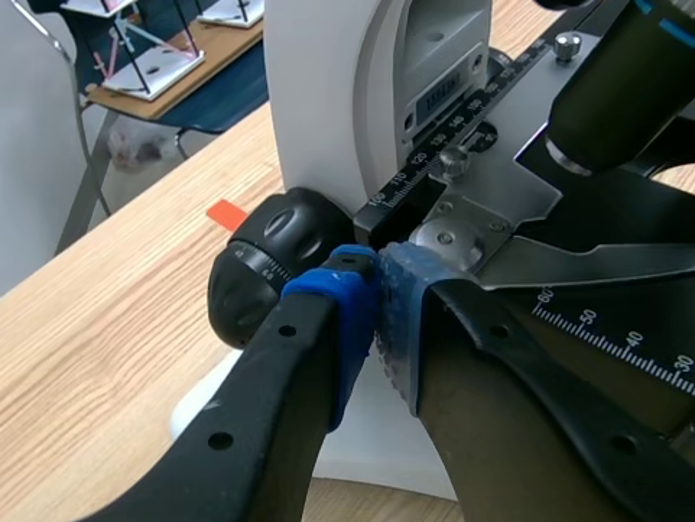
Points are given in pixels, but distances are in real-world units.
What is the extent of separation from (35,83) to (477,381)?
1.554m

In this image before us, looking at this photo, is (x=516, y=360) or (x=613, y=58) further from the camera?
(x=613, y=58)

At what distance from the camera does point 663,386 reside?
0.371 feet

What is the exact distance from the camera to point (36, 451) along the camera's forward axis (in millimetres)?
321

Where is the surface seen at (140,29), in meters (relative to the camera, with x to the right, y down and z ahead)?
(-0.446, -0.500, 1.218)

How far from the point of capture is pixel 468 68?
7.76 inches

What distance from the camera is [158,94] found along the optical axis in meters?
1.083

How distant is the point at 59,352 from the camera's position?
0.366 m

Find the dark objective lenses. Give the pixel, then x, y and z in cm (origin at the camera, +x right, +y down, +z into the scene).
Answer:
(613, 93), at (5.3, -3.3, 11.5)

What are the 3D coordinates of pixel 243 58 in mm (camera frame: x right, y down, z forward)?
(-213, -413, 1161)

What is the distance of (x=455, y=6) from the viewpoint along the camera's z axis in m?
0.184

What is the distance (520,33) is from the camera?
545mm

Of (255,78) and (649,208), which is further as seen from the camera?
(255,78)

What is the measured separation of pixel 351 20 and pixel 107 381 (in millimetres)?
283

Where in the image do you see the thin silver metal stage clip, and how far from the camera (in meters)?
(584,265), 0.132 meters

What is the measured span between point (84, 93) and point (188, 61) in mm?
224

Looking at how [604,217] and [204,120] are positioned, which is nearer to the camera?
[604,217]

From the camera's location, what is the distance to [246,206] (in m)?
0.437
